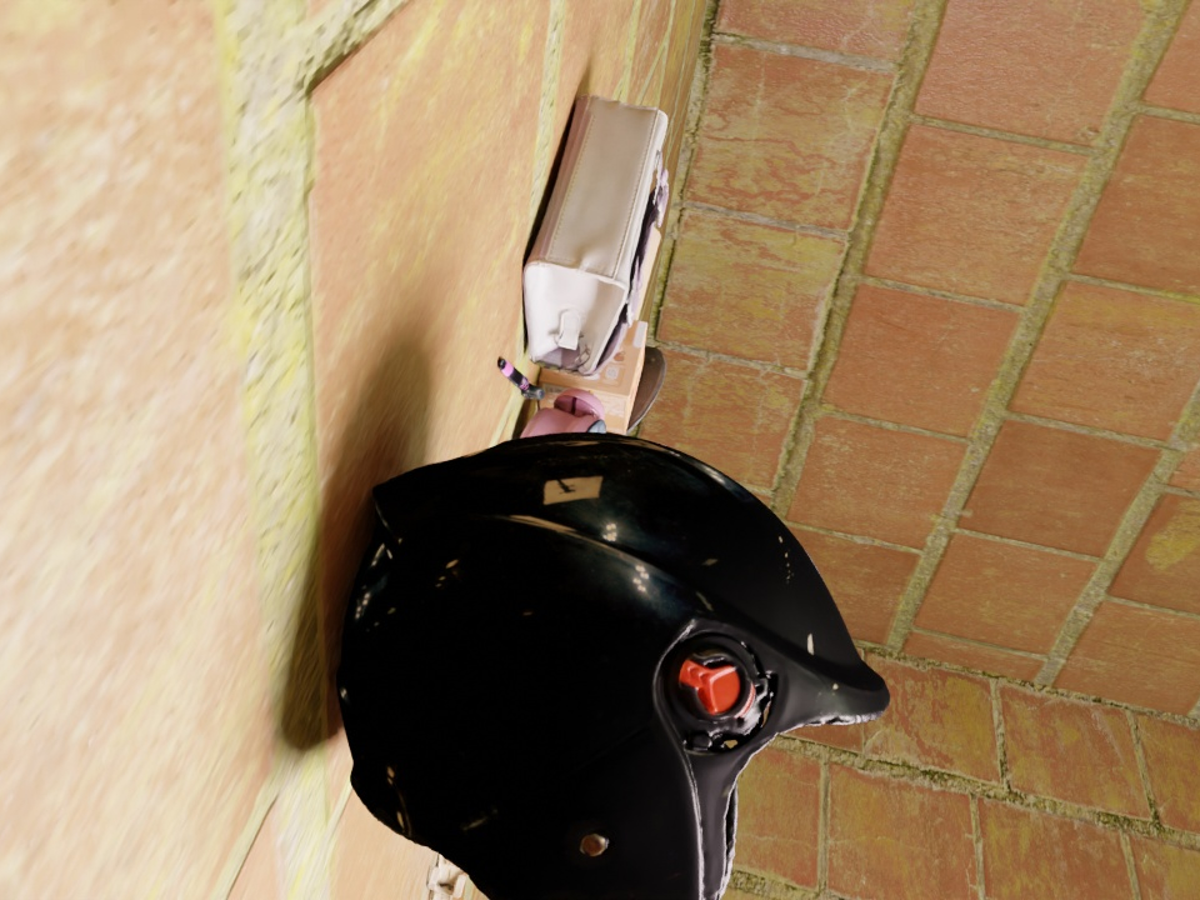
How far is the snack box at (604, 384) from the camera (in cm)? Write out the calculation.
Edge pixels: (627, 330), (626, 434)
Physical size ≈ 10.6 cm
Size in the image = √((627 − 626)² + (434 − 330)²) = 104 px
Focal length ≈ 1150 px
Depth = focal length × physical size / size in the image = 1150 × 10.6 / 104 = 117.2 cm
